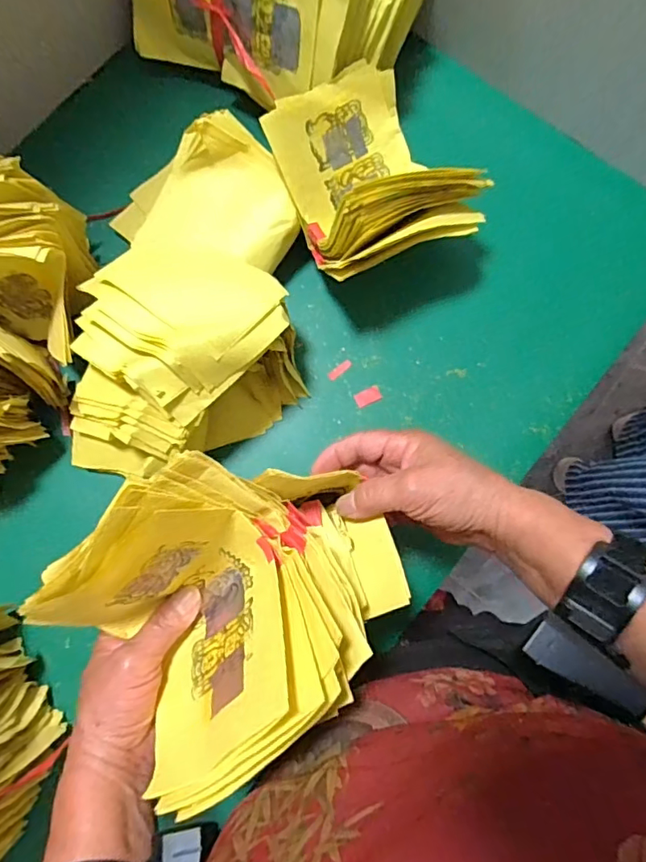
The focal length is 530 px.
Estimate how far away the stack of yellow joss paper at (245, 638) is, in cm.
33.0
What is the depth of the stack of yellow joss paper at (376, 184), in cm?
45.1
